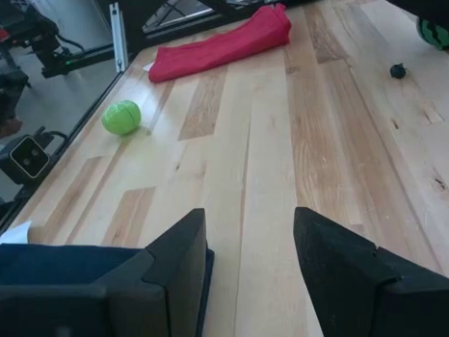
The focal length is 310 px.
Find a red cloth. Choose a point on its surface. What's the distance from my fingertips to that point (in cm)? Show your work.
Where the fingertips would meet: pixel (251, 219), depth ≈ 10.9 cm
Red cloth: pixel (182, 61), depth ≈ 53.7 cm
Forward = object depth - fingertip depth = 53.7 - 10.9 = 42.8 cm
Right of the fingertips ≈ -7.8 cm
Down from the fingertips ≈ -19.8 cm
Total distance = √(forward² + right² + down²) = √(42.8² + (-7.8)² + (-19.8)²) = 47.8 cm
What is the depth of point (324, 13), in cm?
53.9
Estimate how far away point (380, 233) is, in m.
0.207
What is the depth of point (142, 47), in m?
0.714
